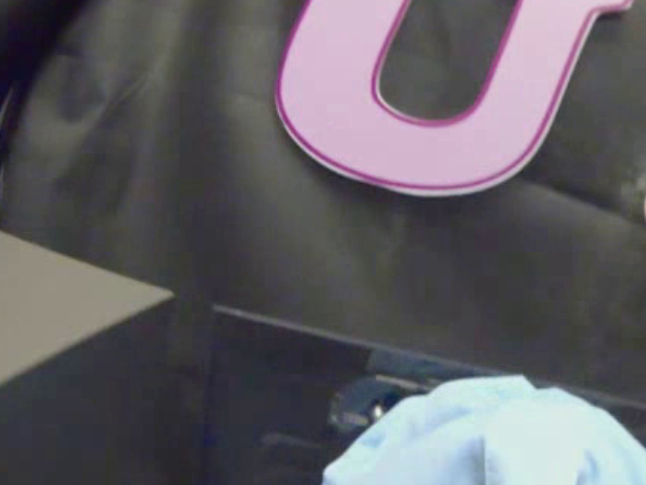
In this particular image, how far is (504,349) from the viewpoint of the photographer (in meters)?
0.45

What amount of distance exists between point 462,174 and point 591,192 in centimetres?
12.1

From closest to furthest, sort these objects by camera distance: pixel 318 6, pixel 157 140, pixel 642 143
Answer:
1. pixel 642 143
2. pixel 318 6
3. pixel 157 140

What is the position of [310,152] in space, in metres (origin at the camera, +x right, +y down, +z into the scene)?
(-0.016, -0.097, 0.481)

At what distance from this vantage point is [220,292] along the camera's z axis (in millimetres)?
535

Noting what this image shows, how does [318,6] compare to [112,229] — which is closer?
[318,6]

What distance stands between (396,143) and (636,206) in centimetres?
23.3

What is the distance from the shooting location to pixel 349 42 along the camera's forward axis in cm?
45.9

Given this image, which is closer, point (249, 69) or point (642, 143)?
point (642, 143)

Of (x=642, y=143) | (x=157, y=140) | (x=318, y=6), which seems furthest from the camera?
(x=157, y=140)

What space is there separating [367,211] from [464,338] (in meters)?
0.17

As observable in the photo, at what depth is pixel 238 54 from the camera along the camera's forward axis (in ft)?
1.63

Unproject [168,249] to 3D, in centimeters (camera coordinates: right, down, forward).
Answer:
(-17.7, 0.3, 54.9)

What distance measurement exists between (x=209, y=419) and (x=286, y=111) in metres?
0.33

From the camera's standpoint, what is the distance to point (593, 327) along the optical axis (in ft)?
1.38

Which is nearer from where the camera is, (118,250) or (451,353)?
(451,353)

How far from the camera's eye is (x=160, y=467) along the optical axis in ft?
0.89

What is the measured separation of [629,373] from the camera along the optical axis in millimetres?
414

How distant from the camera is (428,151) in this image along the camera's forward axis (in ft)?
1.47

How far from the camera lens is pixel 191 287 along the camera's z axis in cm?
54.6

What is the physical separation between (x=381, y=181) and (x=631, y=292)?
0.27 meters

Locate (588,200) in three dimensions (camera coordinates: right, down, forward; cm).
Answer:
(23.6, -5.0, 40.9)
